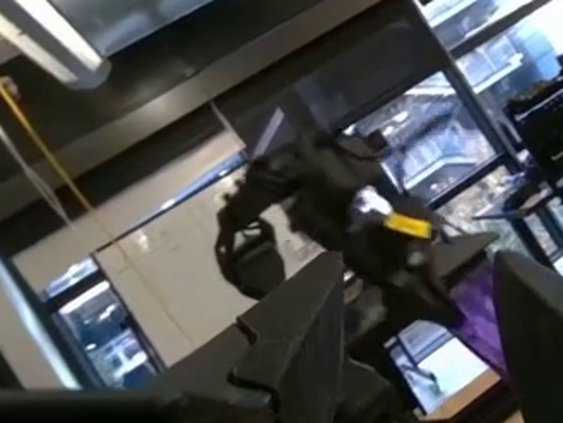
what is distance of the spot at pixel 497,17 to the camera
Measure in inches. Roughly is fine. 142 in
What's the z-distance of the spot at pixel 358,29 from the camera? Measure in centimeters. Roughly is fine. 362 cm
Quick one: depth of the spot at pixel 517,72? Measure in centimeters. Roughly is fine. 358 cm
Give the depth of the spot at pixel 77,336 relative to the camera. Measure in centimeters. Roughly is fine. 360 cm
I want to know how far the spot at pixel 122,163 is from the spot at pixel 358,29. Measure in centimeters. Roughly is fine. 174 cm
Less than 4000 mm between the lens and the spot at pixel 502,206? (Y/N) Y
